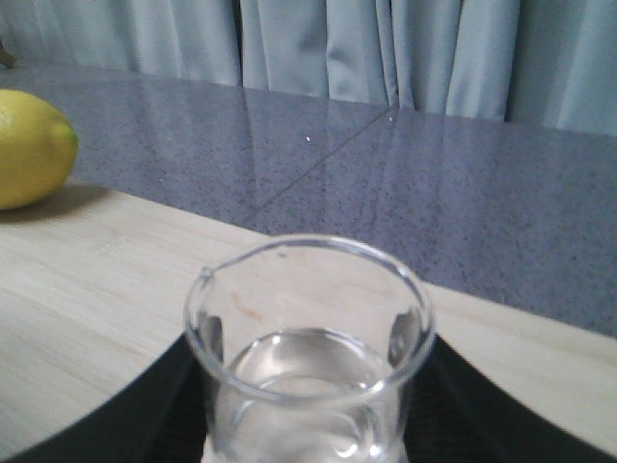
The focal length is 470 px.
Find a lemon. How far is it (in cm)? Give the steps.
Location: (29, 149)
Edges: (39, 97), (39, 200)
Size in the image = 200 - 97 = 103 px
Actual size ~ 5.7 cm
Distance from the camera = focal length * actual size / size in the image = 470 * 5.7 / 103 = 26.0 cm
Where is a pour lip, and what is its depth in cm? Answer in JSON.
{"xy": [207, 275], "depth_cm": 10.5}
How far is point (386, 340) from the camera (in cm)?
12.1
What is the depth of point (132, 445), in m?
0.065
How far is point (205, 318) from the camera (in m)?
0.105
